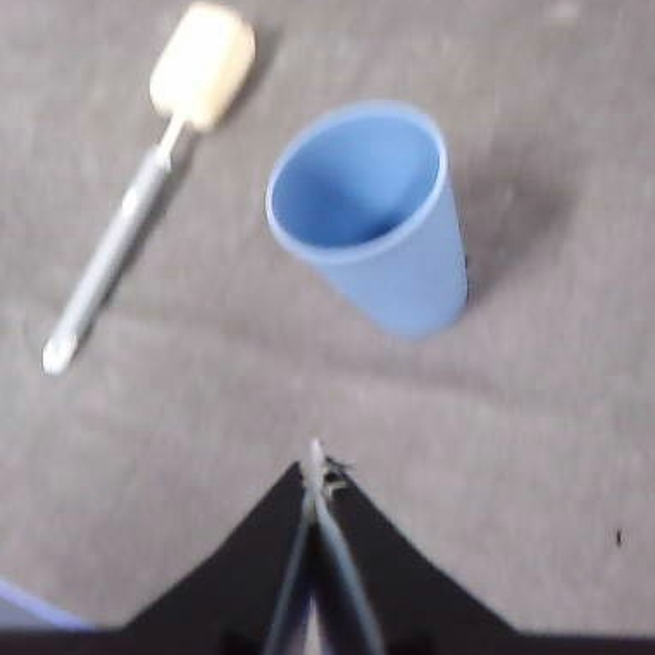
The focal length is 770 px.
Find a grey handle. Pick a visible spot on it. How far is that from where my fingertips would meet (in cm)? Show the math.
Where the fingertips would meet: pixel (314, 481), depth: about 13.4 cm
Grey handle: pixel (142, 192), depth: about 53.1 cm
Forward = object depth - fingertip depth = 53.1 - 13.4 = 39.7 cm
Right of the fingertips: about -11.8 cm
Down from the fingertips: about -12.2 cm
Total distance = sqrt(forward^2 + right^2 + down^2) = sqrt(39.7^2 + (-11.8)^2 + (-12.2)^2) = 43.2 cm
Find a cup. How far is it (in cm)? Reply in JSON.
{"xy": [361, 200], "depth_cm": 40.0}
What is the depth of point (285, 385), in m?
0.43
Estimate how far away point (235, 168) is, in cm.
52.0
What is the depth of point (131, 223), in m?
0.53
